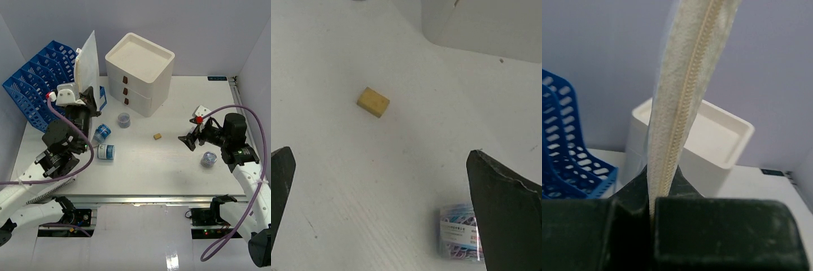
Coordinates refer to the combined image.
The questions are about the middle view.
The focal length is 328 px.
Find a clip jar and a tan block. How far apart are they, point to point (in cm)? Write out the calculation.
Clip jar: at (460, 233), depth ≈ 30.2 cm
Tan block: at (373, 102), depth ≈ 37.7 cm
Difference across the image ≈ 15.2 cm
Depth difference = 37.7 - 30.2 = 7.5 cm
Total distance = √(difference across the image² + depth difference²) = √(15.2² + 7.5²) = 16.9 cm
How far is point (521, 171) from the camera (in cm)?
40.1
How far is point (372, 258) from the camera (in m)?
0.329
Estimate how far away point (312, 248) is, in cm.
32.1
